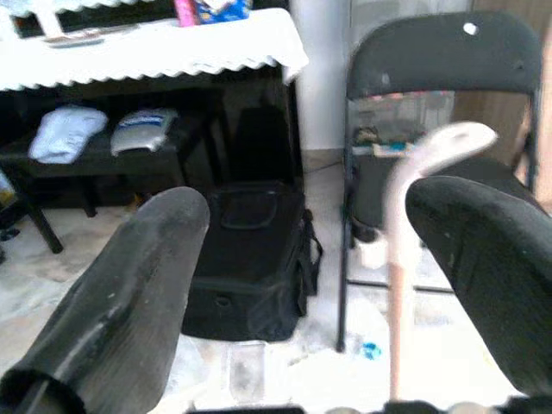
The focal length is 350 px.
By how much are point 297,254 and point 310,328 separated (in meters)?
0.232

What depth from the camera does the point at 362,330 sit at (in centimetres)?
97.8

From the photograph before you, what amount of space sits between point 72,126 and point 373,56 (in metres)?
0.934

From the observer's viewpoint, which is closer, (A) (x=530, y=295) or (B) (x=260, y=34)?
(A) (x=530, y=295)

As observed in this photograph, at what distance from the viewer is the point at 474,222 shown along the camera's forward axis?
77mm

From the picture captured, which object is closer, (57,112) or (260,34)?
(260,34)

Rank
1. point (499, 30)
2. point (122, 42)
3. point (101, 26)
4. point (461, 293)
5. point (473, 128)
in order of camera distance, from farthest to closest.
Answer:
point (101, 26) > point (122, 42) > point (499, 30) > point (473, 128) > point (461, 293)

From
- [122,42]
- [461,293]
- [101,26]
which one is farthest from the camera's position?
[101,26]

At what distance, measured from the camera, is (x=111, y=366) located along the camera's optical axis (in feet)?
0.205

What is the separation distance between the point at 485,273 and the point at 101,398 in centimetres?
7.9

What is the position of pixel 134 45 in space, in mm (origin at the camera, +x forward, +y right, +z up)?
(964, -395, 435)

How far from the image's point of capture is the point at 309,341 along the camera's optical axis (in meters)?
0.968

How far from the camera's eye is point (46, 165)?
1.129 meters

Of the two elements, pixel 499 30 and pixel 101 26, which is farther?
pixel 101 26

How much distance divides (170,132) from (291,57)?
1.459 ft

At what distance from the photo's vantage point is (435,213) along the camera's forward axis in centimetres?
9.1

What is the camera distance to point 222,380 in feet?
2.961

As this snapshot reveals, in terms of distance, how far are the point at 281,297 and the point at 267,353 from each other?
19.6cm

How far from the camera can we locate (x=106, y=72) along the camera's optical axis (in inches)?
39.63

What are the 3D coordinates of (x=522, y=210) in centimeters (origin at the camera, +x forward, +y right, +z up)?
(7.0, 4.9, -0.2)

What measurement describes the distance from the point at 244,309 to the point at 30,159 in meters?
0.858

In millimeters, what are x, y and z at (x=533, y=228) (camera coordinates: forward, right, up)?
(65, 48, -5)

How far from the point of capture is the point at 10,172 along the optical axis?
1192mm
